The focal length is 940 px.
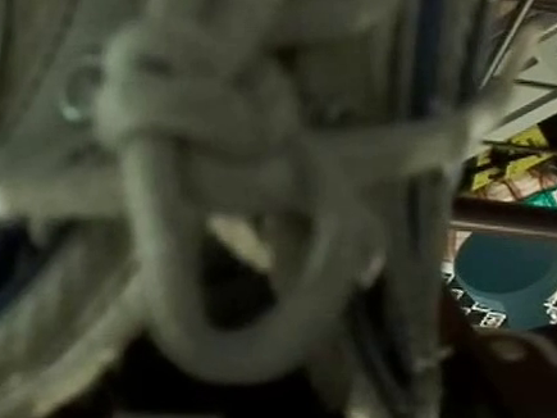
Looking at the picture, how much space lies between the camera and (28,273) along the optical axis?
0.322 feet

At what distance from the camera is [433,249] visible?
120 mm

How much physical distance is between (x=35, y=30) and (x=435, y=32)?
1.87 inches

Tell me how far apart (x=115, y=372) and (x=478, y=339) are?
51 millimetres

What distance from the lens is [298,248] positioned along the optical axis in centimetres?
10.2

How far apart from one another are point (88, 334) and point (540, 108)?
0.684 meters

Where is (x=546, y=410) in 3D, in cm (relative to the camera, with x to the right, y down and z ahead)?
(3.0, 2.3, 11.1)

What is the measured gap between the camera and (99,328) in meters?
0.097

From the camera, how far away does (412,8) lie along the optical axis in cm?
11.3

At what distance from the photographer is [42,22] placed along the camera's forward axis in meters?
0.100

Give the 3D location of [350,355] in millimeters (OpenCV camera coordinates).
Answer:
(8, 17, 111)

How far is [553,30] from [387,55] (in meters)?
0.601

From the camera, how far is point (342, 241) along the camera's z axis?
104 mm

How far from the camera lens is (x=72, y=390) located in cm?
10.0

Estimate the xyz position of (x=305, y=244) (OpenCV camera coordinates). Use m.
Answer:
(0.003, 0.004, 0.102)

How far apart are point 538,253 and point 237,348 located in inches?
20.81

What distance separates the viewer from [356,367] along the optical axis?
0.364 feet
